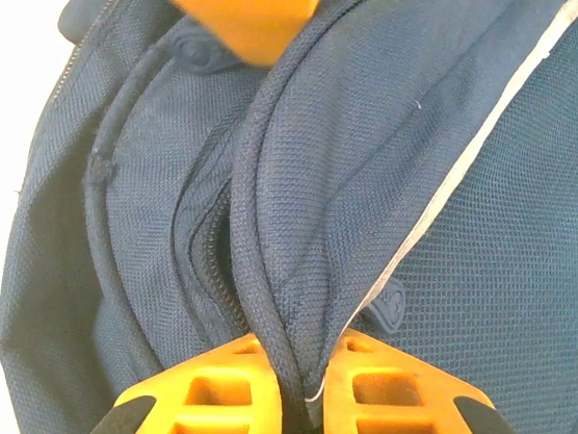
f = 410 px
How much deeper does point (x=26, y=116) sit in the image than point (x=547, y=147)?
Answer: About 0.034 metres.
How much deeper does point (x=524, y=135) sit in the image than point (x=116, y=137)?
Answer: About 0.032 metres.
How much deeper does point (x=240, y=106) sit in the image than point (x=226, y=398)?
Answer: About 0.032 metres.
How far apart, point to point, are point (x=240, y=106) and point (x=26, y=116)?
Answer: The distance is about 0.131 metres.
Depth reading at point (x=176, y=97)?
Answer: Estimated at 0.109 metres.
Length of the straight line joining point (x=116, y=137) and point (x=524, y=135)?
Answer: Just about 0.137 metres.
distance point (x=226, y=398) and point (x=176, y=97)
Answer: About 0.076 metres.
